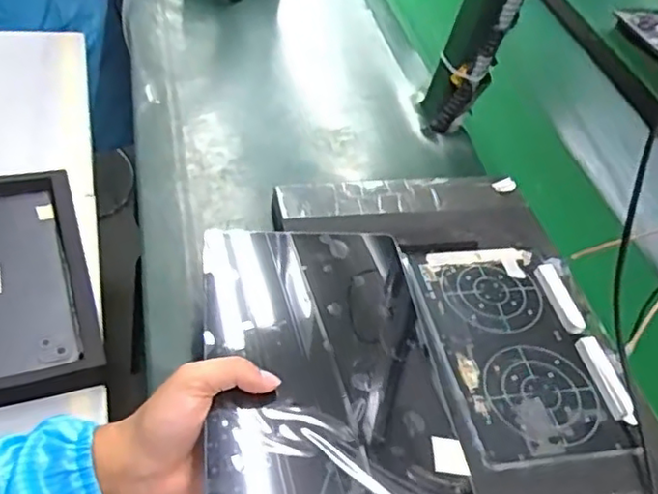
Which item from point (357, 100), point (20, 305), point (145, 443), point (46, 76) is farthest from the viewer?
point (46, 76)

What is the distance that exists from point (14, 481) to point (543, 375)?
402 millimetres

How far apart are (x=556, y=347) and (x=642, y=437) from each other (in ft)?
0.300

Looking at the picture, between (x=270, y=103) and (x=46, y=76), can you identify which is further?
(x=46, y=76)

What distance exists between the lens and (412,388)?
45.2 cm

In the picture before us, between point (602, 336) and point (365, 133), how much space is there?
1.132ft

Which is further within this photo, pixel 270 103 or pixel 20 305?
pixel 270 103

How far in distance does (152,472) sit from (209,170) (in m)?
0.355

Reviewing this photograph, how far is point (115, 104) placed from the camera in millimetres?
1384

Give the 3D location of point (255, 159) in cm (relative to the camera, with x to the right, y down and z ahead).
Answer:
(-8.0, -9.4, 69.7)

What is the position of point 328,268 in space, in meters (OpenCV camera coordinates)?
(-0.001, 0.018, 0.536)

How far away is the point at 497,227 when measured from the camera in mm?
650

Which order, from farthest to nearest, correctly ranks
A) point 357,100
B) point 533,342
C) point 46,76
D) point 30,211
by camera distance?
1. point 46,76
2. point 357,100
3. point 30,211
4. point 533,342

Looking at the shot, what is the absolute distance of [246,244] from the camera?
0.536m

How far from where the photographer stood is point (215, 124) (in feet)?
2.393

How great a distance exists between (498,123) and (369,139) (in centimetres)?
49.0

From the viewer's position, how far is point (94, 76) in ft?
4.282

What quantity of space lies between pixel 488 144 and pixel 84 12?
0.782 m

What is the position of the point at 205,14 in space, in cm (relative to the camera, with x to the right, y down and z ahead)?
(-17.4, -32.4, 90.7)

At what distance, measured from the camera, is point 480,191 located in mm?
689

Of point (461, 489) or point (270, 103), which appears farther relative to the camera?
point (270, 103)

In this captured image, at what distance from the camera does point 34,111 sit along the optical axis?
1.010m

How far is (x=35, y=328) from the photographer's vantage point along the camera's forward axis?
2.011ft
